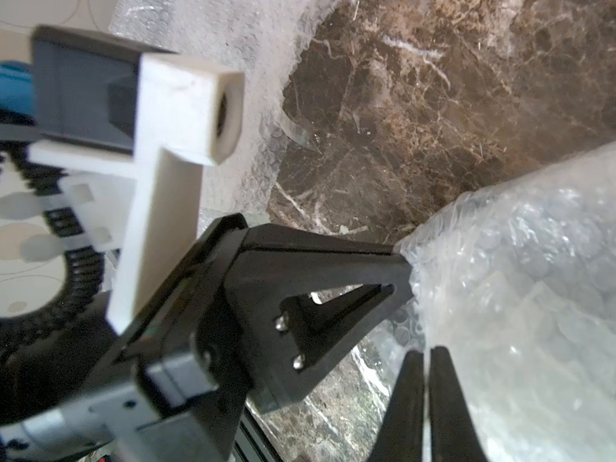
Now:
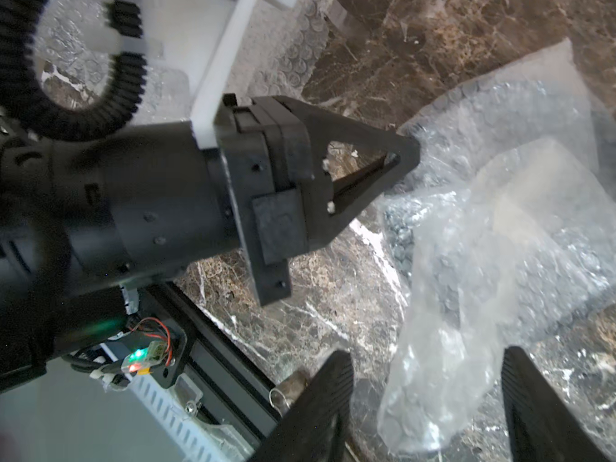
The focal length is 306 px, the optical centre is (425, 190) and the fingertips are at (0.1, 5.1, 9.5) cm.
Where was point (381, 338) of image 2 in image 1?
[364, 439]
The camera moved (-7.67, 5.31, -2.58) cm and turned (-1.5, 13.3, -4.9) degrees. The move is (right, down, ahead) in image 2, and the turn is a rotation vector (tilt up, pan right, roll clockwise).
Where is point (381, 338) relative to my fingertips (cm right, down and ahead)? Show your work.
In image 1: (364, 439)
Lens distortion: small
With the camera's turn undone = (364, 439) rotated by (1.5, -13.3, 4.9) degrees = (264, 437)
Shift in x = 264 - 381 = -117 px
Pixels from centre = 264 - 425 = -161 px
Depth = (focal length * move right - pixels from centre * move ahead) / shift = (306 * (-7.67) - (-161) * (-2.58)) / (-117) = (-2347.02 - 415.38) / (-117) = -2762.4 / (-117) = 23.6 cm
Right of the camera ~ -3.4 cm
Down from the camera ~ 10.6 cm
Offset = (right, down, depth) - fingertips = (-3.4, 10.6, 23.6) - (0.1, 5.1, 9.5) = (-3.5, 5.5, 14.1) cm
Between the fingers? no
